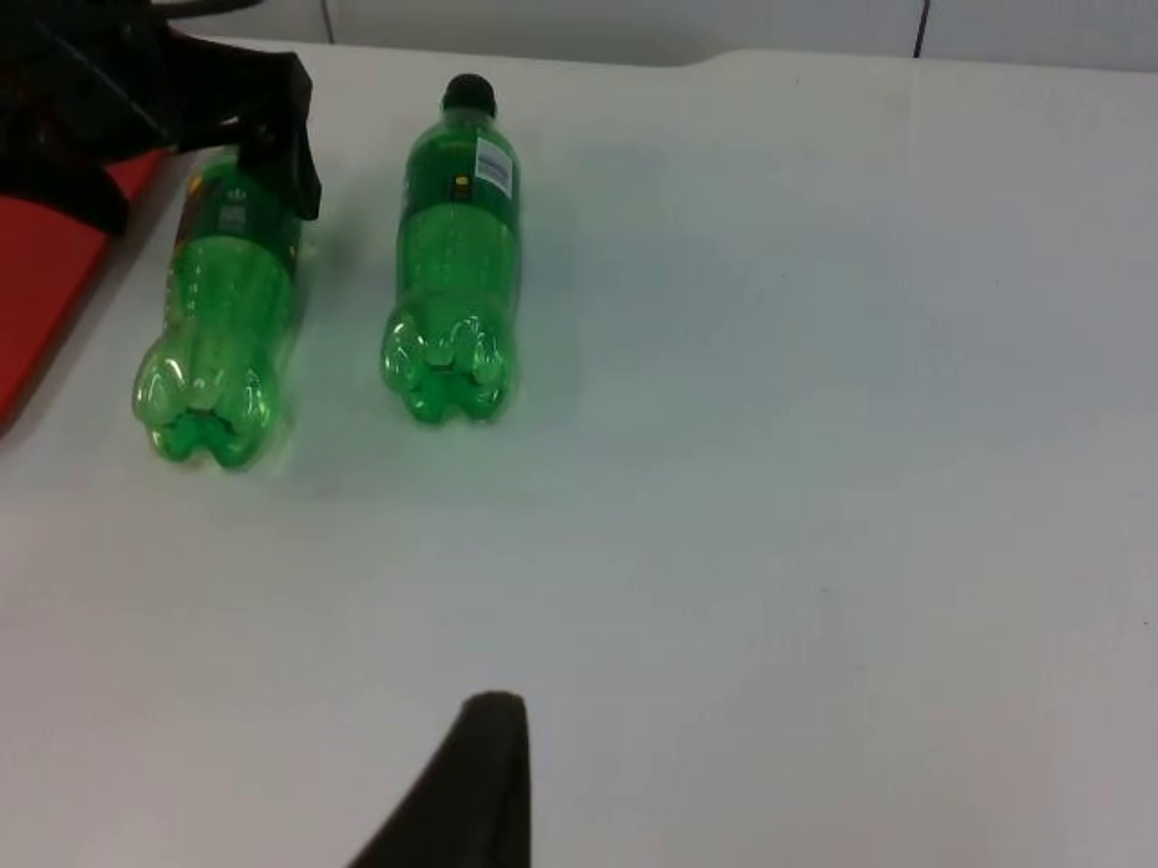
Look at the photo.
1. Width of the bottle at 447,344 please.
59 millimeters
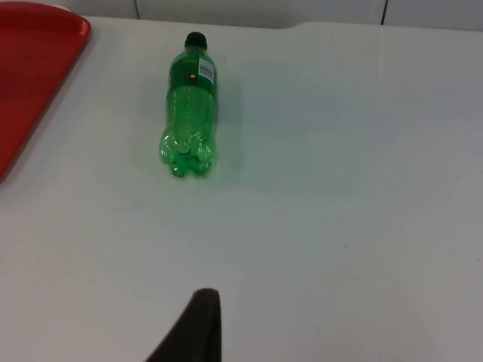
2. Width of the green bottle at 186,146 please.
58 millimeters
